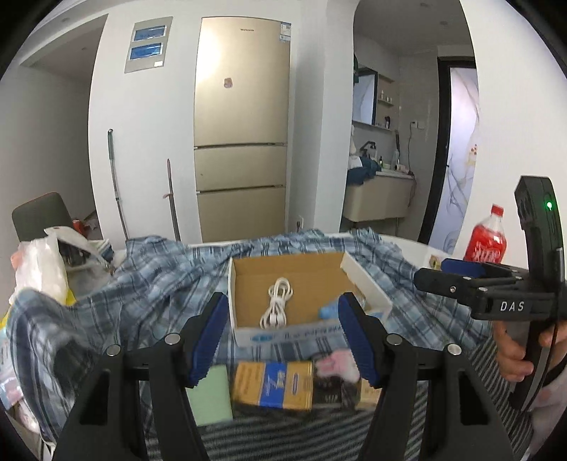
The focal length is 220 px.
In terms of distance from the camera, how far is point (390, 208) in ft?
5.741

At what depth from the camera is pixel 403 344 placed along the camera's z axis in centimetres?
6.8

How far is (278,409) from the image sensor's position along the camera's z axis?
176 millimetres

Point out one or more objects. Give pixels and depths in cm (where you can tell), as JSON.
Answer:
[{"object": "yellow-blue box", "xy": [273, 385], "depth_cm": 19.2}, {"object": "red bottle", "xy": [487, 238]}]

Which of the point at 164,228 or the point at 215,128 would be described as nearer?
the point at 215,128

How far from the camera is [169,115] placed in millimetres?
1237

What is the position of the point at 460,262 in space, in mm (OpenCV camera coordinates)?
(207, 28, 192)

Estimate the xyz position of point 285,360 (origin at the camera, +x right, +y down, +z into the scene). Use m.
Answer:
(0.003, 0.159, 0.255)

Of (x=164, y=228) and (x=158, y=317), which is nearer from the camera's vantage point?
(x=158, y=317)

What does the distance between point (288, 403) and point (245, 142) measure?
1163 millimetres

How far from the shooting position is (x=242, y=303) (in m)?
0.351

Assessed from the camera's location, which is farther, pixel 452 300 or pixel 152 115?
pixel 152 115

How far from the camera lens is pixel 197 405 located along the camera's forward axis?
0.158 metres

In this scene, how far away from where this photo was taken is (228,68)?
86.1cm

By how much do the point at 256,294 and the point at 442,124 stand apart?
219.8 cm

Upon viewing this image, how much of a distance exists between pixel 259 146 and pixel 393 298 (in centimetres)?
103.6

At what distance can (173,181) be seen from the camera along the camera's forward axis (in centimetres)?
146.0

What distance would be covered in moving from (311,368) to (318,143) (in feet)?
4.572
